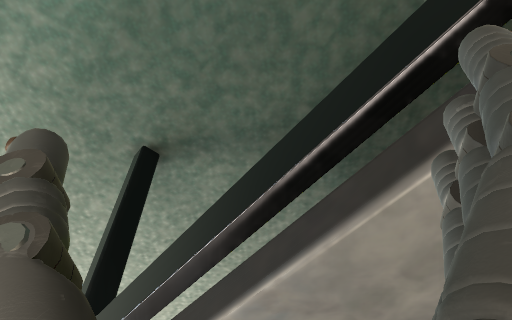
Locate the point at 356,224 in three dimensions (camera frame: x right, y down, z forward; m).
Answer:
(0.078, 0.050, 0.297)

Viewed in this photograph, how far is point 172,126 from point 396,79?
2.850 ft

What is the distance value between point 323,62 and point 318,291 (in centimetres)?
75.2

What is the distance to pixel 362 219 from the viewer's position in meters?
0.294

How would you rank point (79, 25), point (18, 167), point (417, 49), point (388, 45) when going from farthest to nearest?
1. point (79, 25)
2. point (388, 45)
3. point (417, 49)
4. point (18, 167)

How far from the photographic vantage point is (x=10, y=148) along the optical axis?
125mm

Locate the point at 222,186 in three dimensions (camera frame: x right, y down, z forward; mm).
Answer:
(-108, 85, 1238)

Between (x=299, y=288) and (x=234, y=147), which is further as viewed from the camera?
(x=234, y=147)

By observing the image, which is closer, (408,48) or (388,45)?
(408,48)

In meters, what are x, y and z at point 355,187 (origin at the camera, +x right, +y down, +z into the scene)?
(0.080, 0.022, 0.311)

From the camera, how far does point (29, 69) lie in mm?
989

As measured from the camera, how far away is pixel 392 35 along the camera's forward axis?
339 mm

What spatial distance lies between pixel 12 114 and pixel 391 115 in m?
1.088

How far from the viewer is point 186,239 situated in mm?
471

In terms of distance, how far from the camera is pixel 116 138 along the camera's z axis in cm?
112.1

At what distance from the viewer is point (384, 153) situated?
304 mm

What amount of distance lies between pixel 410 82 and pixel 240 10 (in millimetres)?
689

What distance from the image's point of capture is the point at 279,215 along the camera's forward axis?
1321mm

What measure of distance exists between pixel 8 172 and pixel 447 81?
1109 millimetres

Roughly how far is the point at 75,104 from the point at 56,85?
0.218 feet

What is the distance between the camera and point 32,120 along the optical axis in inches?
42.51

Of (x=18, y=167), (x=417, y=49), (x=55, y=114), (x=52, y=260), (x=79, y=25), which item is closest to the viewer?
(x=52, y=260)

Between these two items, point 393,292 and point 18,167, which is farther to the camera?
point 393,292
